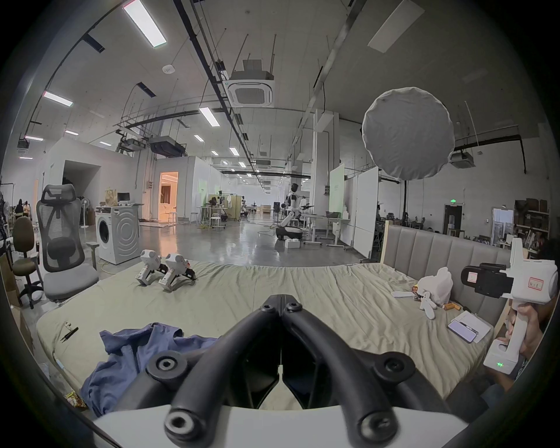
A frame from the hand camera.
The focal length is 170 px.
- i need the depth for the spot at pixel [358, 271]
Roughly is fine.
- Approximately 112 cm
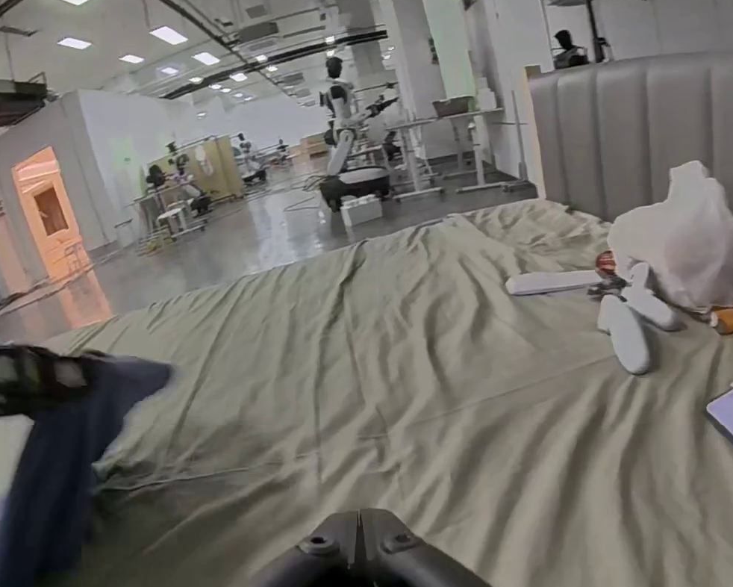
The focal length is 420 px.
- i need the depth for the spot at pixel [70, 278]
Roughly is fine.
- Approximately 567 cm
